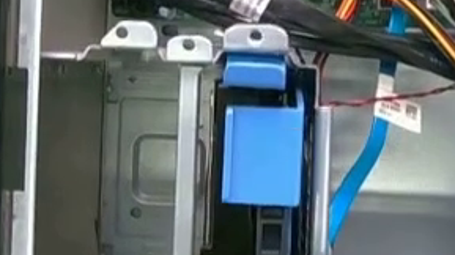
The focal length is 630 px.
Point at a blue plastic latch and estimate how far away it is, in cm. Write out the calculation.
Location: (262, 145)
Edge pixels: (260, 205), (265, 108)
Span in the image = sqrt((265 - 260)^2 + (205 - 108)^2) = 97 px
True span: about 2.6 cm
Depth = focal length * true span / span in the image = 630 * 2.6 / 97 = 16.9 cm
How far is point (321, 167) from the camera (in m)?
0.178
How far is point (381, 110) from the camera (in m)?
0.257
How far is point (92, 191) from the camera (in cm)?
30.0
